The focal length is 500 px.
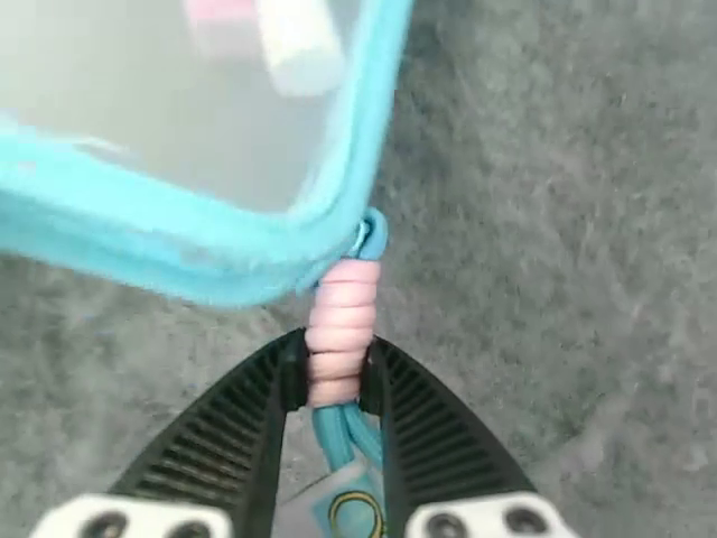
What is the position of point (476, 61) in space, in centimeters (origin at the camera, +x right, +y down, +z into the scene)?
(4.1, -8.0, 19.4)

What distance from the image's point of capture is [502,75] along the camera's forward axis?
0.20 m

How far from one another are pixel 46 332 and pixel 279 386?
12.1cm

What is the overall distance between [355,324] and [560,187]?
0.12 m

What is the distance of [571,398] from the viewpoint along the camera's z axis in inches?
7.93

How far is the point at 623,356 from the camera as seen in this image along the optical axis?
0.20 metres

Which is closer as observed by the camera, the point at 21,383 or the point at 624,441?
the point at 21,383

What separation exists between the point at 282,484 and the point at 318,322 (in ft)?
0.31

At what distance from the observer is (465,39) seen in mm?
193

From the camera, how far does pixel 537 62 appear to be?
0.20m

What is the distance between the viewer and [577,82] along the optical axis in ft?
0.65

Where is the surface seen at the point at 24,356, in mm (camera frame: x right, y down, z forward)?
(-124, 31, 182)

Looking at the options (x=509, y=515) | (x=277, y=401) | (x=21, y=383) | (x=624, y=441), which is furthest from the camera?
(x=624, y=441)

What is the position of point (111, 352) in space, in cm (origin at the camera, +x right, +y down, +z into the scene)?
(-9.4, 3.0, 18.5)

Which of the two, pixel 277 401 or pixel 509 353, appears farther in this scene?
pixel 509 353

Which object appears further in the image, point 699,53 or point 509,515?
point 699,53

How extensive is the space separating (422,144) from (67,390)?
0.16 m

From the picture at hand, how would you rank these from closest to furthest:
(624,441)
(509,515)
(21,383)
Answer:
(509,515), (21,383), (624,441)

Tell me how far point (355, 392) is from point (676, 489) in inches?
6.43

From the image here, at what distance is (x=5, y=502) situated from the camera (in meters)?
0.18

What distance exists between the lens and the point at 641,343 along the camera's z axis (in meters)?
0.20

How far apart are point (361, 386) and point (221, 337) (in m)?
0.08

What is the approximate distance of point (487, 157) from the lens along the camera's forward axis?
0.20m
